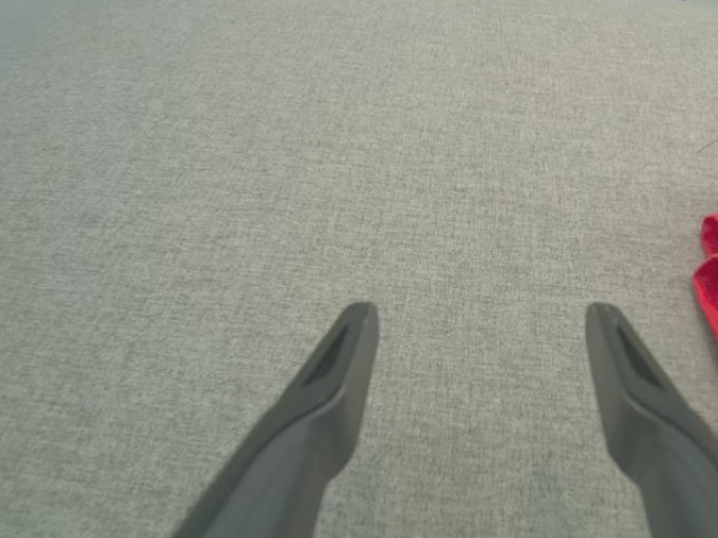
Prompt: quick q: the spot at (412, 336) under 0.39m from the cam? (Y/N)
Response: Y

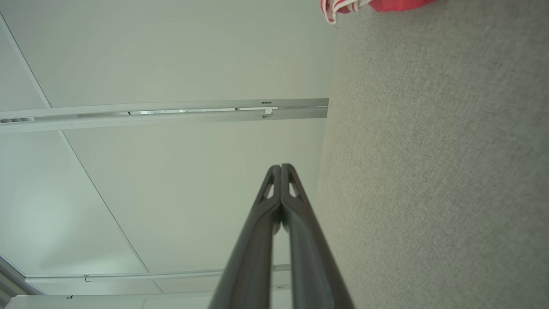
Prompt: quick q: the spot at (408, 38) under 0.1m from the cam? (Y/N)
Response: N

